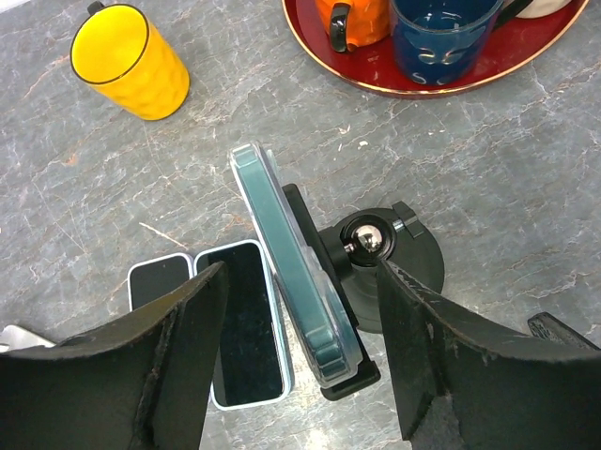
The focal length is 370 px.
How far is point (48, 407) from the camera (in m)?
0.052
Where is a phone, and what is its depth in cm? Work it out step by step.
Location: (251, 377)
Edges: (233, 243), (253, 405)
Size in the image = sqrt((253 - 233)^2 + (405 - 243)^2) = 163 px
True size ≈ 15.0 cm
Distance = focal length * true size / size in the image = 370 * 15.0 / 163 = 34.0 cm
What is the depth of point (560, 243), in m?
0.308
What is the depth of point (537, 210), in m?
0.317
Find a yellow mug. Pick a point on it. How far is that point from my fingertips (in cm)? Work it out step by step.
Where the fingertips would meet: at (301, 272), depth ≈ 14.9 cm
Yellow mug: at (122, 56), depth ≈ 40.2 cm
Forward = object depth - fingertip depth = 40.2 - 14.9 = 25.3 cm
Right of the fingertips ≈ -20.1 cm
Down from the fingertips ≈ -20.6 cm
Distance = sqrt(forward^2 + right^2 + down^2) = sqrt(25.3^2 + (-20.1)^2 + (-20.6)^2) = 38.3 cm
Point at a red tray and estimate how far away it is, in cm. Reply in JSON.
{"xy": [368, 67], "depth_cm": 37.2}
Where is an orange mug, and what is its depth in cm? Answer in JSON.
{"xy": [355, 23], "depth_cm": 33.8}
